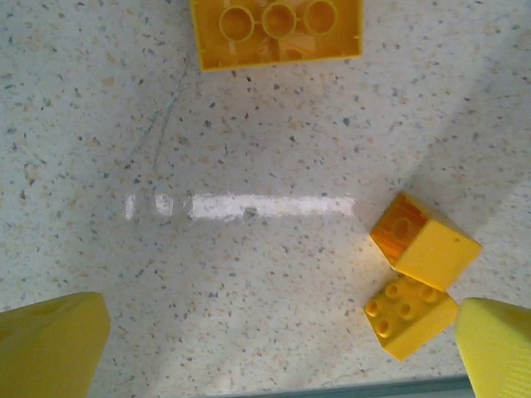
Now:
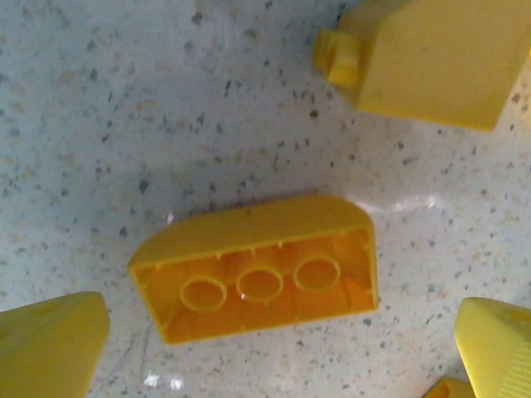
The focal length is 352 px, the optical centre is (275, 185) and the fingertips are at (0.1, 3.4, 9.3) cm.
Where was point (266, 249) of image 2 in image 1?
out of view
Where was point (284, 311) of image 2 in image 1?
[292, 54]
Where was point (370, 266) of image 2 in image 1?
[358, 12]
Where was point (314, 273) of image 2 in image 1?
[317, 20]
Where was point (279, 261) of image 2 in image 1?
[295, 0]
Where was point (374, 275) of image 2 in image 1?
[360, 23]
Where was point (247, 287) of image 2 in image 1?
[269, 23]
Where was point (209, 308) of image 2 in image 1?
[238, 39]
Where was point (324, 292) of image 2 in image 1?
[323, 37]
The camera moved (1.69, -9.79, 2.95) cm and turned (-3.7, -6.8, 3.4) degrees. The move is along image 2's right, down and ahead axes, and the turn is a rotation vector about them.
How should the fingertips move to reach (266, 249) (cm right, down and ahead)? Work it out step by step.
Same point in image 1: out of view, so can't triangulate
Estimated depth ≈ 9.5 cm
Right of the camera = (x - centre x) · depth / focal length = (266 - 275) · 9.5 / 352 = -0.2 cm
Down from the camera = (y - centre y) · depth / focal length = (249 - 185) · 9.5 / 352 = 1.7 cm
Offset = (right, down, depth) - fingertips = (-0.2, 1.7, 9.5) - (0.1, 3.4, 9.3) = (-0.3, -1.7, 0.2) cm
Would closing now pinch that exact spot? maybe
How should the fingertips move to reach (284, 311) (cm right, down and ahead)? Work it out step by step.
Same point in image 1: (292, 54)
Lens distortion: small
Without the rotation = (292, 54) rotated by (3.7, 6.8, -3.4) degrees = (326, 24)
Shift in y = 24 - 311 = -287 px
Pixels from centre = 24 - 185 = -161 px
Depth = (focal length · move down - pixels from centre · move ahead) / shift = (352 · (-9.79) - (-161) · 2.95) / (-287) = (-3446.08 - (-474.95)) / (-287) = -2971.13 / (-287) = 10.4 cm
Right of the camera = (x - centre x) · depth / focal length = (284 - 275) · 10.4 / 352 = 0.3 cm
Down from the camera = (y - centre y) · depth / focal length = (311 - 185) · 10.4 / 352 = 3.7 cm
Offset = (right, down, depth) - fingertips = (0.3, 3.7, 10.4) - (0.1, 3.4, 9.3) = (0.2, 0.3, 1.1) cm
Would closing now pinch that exact spot? maybe
